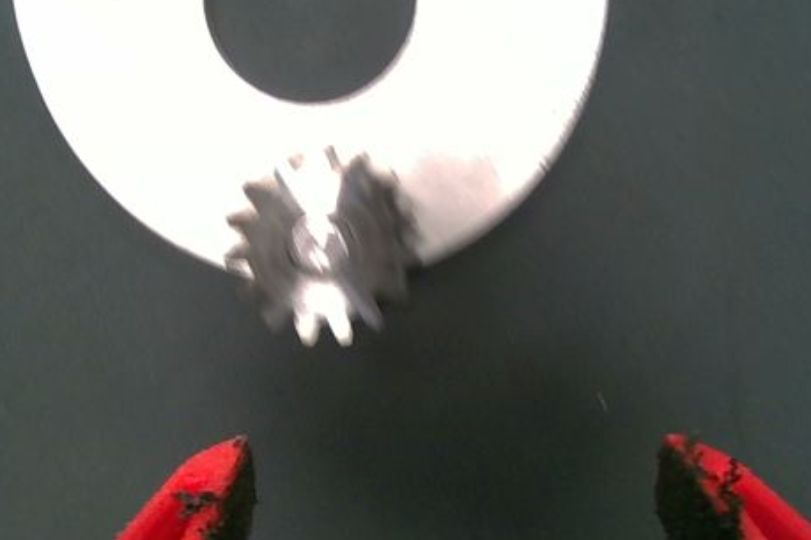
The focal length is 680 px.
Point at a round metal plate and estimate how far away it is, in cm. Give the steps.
Pixel: (471, 114)
Opposite edges: (32, 67), (597, 57)
Apparent size = √((597 − 32)² + (67 − 57)²) = 565 px
True size ≈ 13.3 cm
Depth = focal length × true size / apparent size = 680 × 13.3 / 565 = 16.0 cm
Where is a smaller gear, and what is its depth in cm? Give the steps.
Pixel: (326, 232)
Opposite edges: (281, 168), (367, 323)
Apparent size = √((367 − 281)² + (323 − 168)²) = 177 px
True size ≈ 3.7 cm
Depth = focal length × true size / apparent size = 680 × 3.7 / 177 = 14.2 cm
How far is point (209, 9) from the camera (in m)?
0.16
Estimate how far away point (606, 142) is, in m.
0.17
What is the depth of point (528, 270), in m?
0.18
